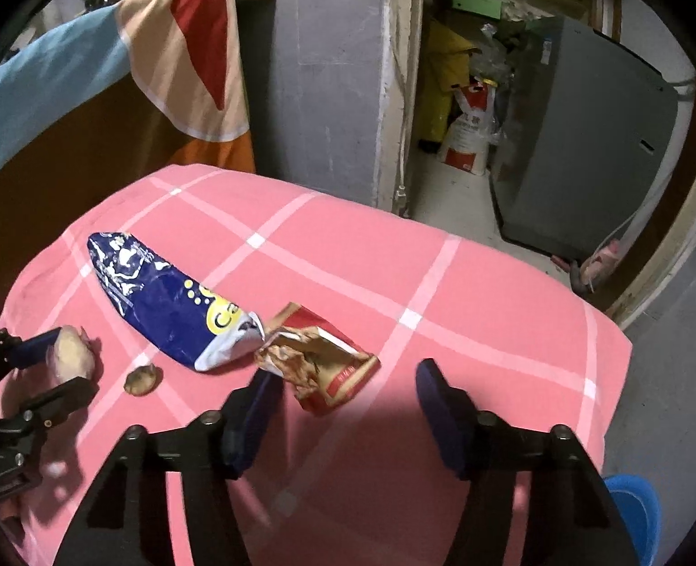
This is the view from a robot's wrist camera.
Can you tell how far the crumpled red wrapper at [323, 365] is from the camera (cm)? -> 10 cm
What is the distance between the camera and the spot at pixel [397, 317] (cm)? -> 14 cm
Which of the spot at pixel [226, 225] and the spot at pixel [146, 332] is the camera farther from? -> the spot at pixel [226, 225]
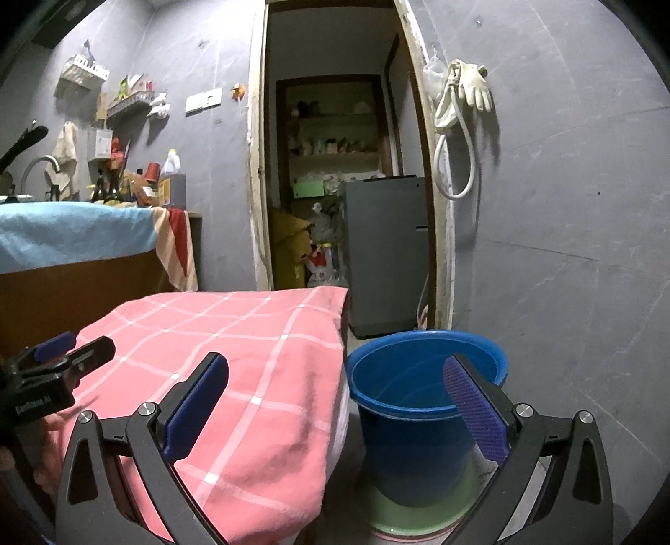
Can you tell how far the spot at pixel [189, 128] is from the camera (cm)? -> 82 cm
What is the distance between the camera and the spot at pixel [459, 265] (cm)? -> 93 cm
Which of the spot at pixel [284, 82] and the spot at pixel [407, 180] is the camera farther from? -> the spot at pixel [284, 82]
